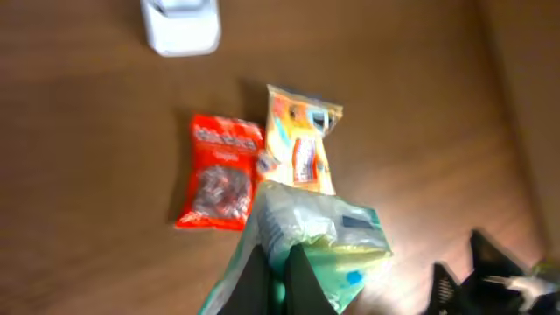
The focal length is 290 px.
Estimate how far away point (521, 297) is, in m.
0.363
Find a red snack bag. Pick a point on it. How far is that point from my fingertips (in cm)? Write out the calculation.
Where the fingertips would meet: pixel (277, 258), depth ≈ 9.5 cm
Red snack bag: pixel (228, 143), depth ≈ 42.3 cm
Ahead = object depth − fingertip depth = 42.3 − 9.5 = 32.8 cm
Right of the fingertips ≈ -7.6 cm
Down from the fingertips ≈ -5.6 cm
Straight-line distance = √(ahead² + right² + down²) = √(32.8² + (-7.6)² + (-5.6)²) = 34.1 cm
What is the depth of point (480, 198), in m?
0.717
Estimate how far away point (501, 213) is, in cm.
74.8
